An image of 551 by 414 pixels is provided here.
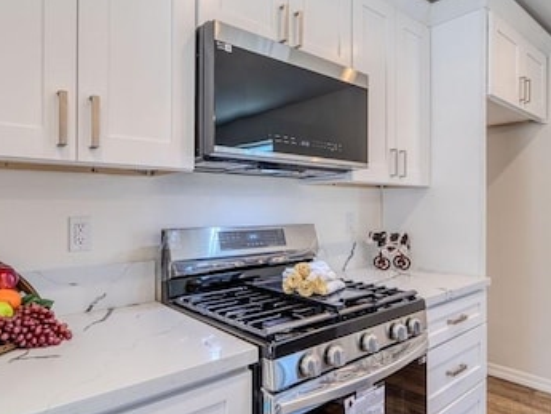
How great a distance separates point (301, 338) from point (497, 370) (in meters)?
2.59

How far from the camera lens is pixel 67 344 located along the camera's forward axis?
1118 mm

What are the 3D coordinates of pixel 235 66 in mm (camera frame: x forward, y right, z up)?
(1370, -132, 471)

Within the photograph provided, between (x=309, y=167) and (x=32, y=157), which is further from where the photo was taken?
(x=309, y=167)

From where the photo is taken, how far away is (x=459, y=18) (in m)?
2.18

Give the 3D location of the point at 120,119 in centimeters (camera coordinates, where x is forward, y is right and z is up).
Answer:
(123, -46, 26)

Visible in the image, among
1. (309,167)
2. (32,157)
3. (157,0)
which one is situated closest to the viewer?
(32,157)

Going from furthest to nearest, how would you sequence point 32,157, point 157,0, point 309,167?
1. point 309,167
2. point 157,0
3. point 32,157

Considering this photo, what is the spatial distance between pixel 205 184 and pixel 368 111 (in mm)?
834

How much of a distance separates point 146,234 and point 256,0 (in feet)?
3.18

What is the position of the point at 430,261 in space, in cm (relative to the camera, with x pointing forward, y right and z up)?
(232, 89, -31)

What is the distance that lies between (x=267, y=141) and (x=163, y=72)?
40 centimetres

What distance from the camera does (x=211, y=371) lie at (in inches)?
39.3

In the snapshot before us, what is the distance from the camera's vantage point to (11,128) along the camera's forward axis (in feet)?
3.47

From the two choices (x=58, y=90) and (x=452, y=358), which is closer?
(x=58, y=90)

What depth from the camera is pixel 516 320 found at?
2915 millimetres

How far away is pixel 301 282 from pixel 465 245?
1.12 meters

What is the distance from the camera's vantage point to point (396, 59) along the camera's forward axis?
6.96 ft

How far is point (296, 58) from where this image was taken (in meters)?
1.54

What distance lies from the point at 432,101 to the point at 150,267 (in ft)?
5.84

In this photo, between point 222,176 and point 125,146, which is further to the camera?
point 222,176

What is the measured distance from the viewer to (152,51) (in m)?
1.28

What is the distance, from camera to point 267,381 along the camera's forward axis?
1.08 meters
